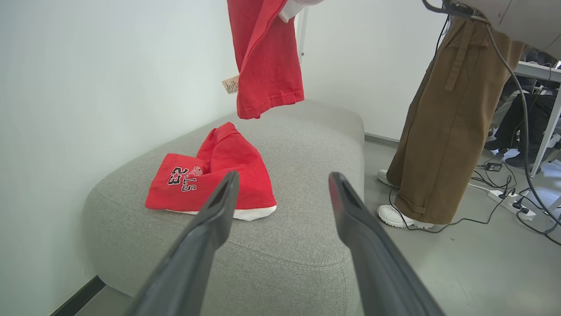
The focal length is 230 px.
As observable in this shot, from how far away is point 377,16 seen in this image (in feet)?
4.590

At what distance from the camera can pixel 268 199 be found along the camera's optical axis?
36.8 cm

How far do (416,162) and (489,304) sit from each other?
1.700ft

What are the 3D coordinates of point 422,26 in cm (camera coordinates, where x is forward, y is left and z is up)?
(136.3, -87.2, 80.7)

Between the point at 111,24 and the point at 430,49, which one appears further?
the point at 430,49

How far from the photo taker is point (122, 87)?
497mm

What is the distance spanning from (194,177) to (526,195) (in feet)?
6.238

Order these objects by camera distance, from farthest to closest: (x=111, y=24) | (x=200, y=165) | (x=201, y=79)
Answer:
(x=201, y=79) → (x=111, y=24) → (x=200, y=165)

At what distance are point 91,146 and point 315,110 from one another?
0.799 metres

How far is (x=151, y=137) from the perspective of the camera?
0.606 m

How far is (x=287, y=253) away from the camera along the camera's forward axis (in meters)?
0.342

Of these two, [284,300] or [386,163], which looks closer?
[284,300]

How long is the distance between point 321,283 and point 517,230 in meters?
1.338

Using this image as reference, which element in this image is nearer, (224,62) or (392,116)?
(224,62)

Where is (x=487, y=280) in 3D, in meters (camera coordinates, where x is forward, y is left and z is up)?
(0.737, -0.747, -0.441)

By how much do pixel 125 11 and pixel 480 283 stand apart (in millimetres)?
1295

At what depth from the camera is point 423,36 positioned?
1.387m

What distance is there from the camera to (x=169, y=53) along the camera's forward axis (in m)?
0.596

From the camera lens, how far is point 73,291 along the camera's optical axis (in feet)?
1.558

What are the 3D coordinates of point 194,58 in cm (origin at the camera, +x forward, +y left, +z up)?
(68.4, 25.7, 29.7)

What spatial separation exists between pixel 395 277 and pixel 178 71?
2.346 ft

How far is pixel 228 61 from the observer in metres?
0.846

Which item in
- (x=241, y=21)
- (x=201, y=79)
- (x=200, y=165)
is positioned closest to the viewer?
(x=241, y=21)
